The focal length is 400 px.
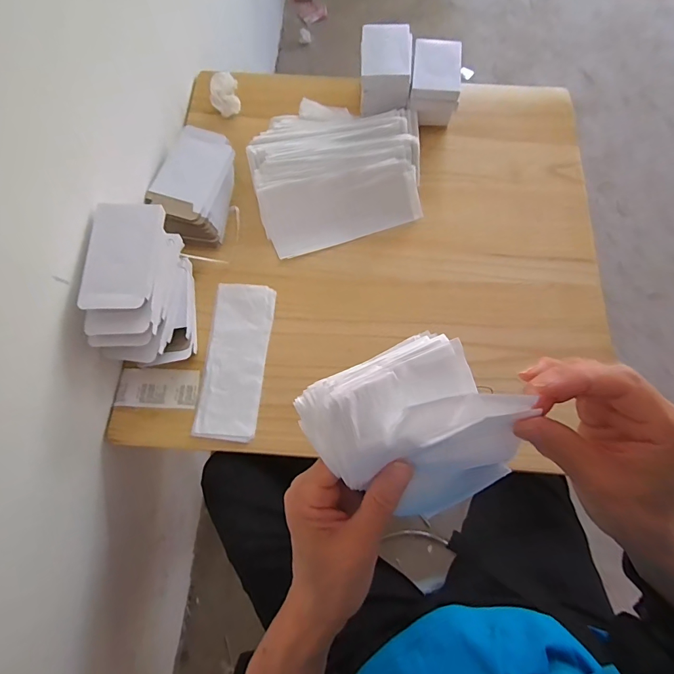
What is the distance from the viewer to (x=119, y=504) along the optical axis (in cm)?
62.9

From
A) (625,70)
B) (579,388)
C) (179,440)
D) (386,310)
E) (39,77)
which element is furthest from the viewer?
(625,70)

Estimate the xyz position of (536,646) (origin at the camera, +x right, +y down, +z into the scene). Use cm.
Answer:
(19.3, 30.0, 39.0)

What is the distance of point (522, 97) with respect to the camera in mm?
768

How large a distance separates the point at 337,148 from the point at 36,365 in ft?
1.76

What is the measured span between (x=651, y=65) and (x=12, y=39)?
177.4cm

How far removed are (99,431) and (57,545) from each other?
145 mm

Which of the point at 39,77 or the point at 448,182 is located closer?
the point at 39,77

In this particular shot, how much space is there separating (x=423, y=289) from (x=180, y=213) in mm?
413

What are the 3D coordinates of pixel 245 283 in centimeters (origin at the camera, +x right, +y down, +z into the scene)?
(-15.0, -8.9, 66.6)

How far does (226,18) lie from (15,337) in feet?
3.21

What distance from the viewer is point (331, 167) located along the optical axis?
0.67m

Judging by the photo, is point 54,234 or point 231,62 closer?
point 54,234

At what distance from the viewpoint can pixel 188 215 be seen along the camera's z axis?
64.8 centimetres

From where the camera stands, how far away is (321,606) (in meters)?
0.23

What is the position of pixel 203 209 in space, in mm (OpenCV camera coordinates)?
(-219, -208, 662)

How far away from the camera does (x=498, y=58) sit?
1401mm

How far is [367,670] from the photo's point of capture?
413 millimetres

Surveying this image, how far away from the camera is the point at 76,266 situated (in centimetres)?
51.1

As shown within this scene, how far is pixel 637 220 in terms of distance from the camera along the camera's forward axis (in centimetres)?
122.7

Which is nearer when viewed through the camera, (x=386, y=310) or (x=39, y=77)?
(x=39, y=77)

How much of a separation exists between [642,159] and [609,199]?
0.596 feet

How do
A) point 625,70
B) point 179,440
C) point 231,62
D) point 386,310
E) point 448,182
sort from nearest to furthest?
point 179,440 → point 386,310 → point 448,182 → point 231,62 → point 625,70
